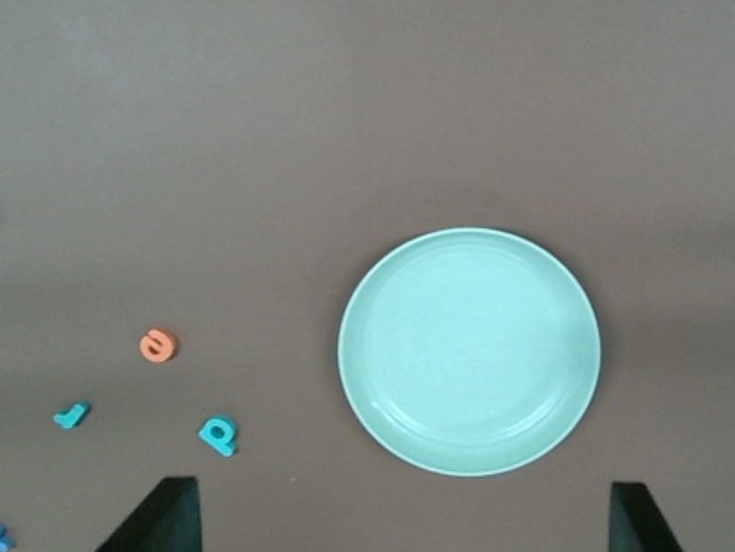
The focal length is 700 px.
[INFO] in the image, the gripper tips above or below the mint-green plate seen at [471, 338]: below
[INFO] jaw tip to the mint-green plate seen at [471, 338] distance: 385 millimeters
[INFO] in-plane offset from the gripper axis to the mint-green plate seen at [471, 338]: right 26 millimeters; down 59 millimeters
